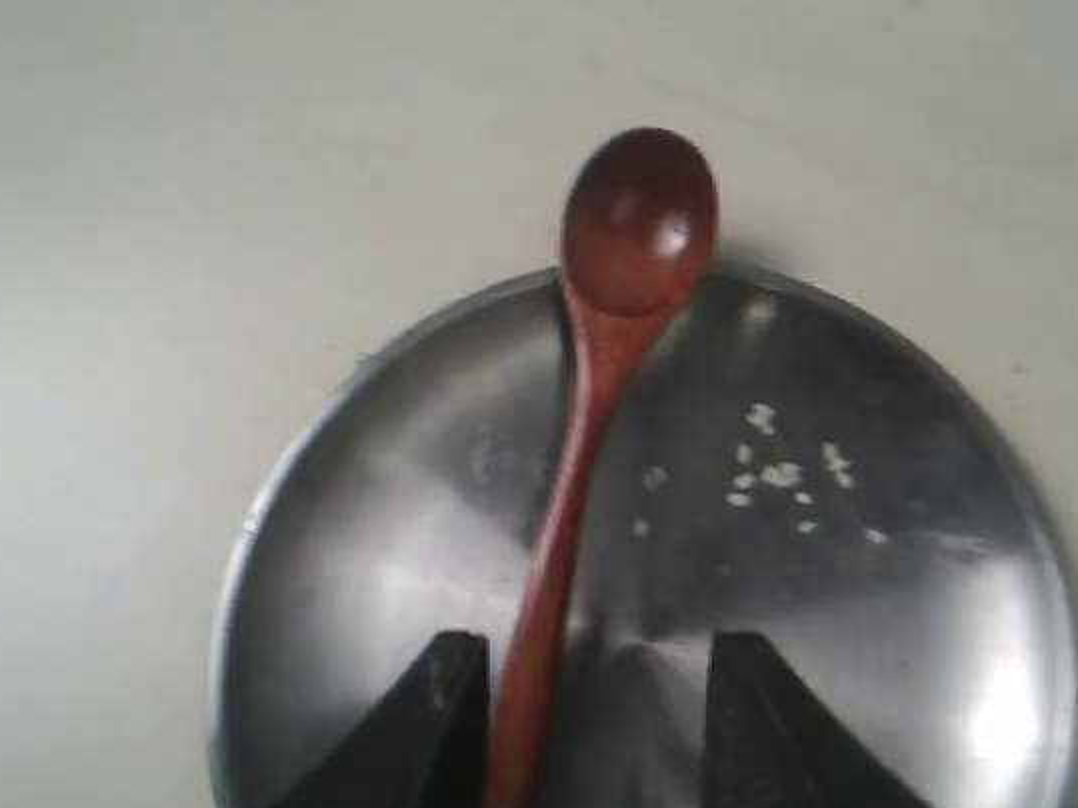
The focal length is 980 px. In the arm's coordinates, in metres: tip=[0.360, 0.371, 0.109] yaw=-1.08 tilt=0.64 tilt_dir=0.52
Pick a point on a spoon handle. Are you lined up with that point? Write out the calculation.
Spoon handle: at (527, 685)
Spot straight below the gripper: (601, 716)
Error right in the image: about -0.016 m
Error up in the image: about 0.006 m
Image right, in the arm's axes = (cos(yaw), sin(yaw)) = (cos(-1.08), sin(-1.08)) = (0.471, -0.882)
Image up, in the arm's axes = (-sin(yaw), cos(yaw)) = (0.882, 0.471)
Move = error right * image right + error up * image up = -0.016 * (0.471, -0.882) + 0.006 * (0.882, 0.471) = (-0.002, 0.017) m
New position = tip + move = (0.360, 0.371) + (-0.002, 0.017) = (0.358, 0.388) m
Distance to move = sqrt((-0.002)^2 + 0.017^2) = 0.017 m
Lined up (within 0.02 m)? 0.017 < 0.02, so yes
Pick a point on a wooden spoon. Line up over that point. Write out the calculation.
Wooden spoon: at (639, 231)
Spot straight below the gripper: (601, 716)
Error right in the image: about 0.008 m
Error up in the image: about 0.117 m
Image right, in the arm's axes = (cos(yaw), sin(yaw)) = (cos(-1.08), sin(-1.08)) = (0.471, -0.882)
Image up, in the arm's axes = (-sin(yaw), cos(yaw)) = (0.882, 0.471)
Move = error right * image right + error up * image up = 0.008 * (0.471, -0.882) + 0.117 * (0.882, 0.471) = (0.107, 0.048) m
New position = tip + move = (0.360, 0.371) + (0.107, 0.048) = (0.467, 0.419) m
Distance to move = sqrt(0.107^2 + 0.048^2) = 0.117 m
Lined up before moving (within 0.02 m)? 0.117 >= 0.02, so no
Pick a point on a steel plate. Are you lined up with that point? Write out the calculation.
Steel plate: at (803, 485)
Spot straight below the gripper: (601, 716)
Error right in the image: about 0.052 m
Error up in the image: about 0.059 m
Image right, in the arm's axes = (cos(yaw), sin(yaw)) = (cos(-1.08), sin(-1.08)) = (0.471, -0.882)
Image up, in the arm's axes = (-sin(yaw), cos(yaw)) = (0.882, 0.471)
Move = error right * image right + error up * image up = 0.052 * (0.471, -0.882) + 0.059 * (0.882, 0.471) = (0.077, -0.018) m
New position = tip + move = (0.360, 0.371) + (0.077, -0.018) = (0.437, 0.353) m
Distance to move = sqrt(0.077^2 + (-0.018)^2) = 0.079 m
Lined up (within 0.02 m)? 0.079 >= 0.02, so no
